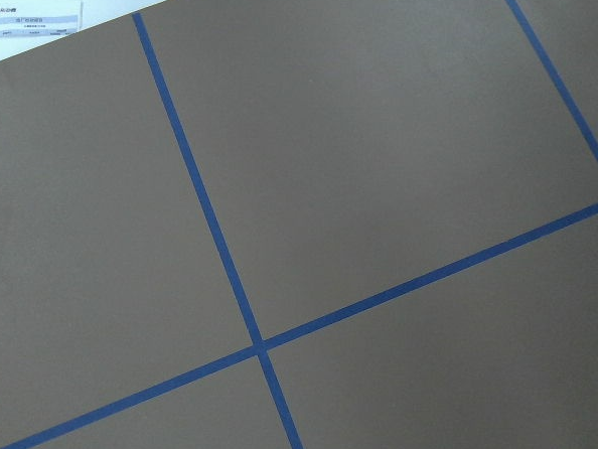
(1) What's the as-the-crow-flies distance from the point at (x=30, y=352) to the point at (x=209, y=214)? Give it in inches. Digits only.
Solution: 9
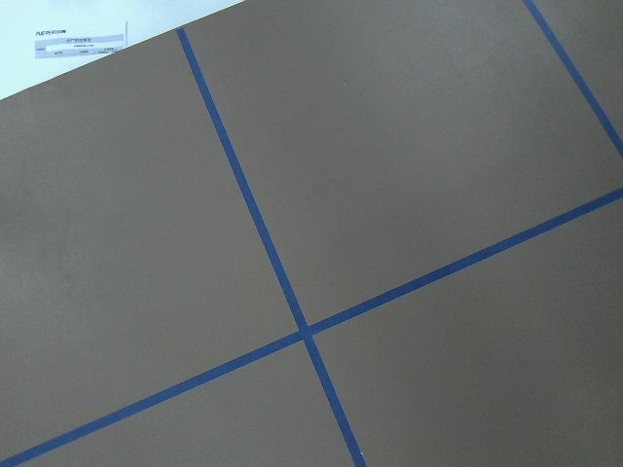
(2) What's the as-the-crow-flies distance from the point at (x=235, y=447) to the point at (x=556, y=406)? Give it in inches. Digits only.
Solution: 13
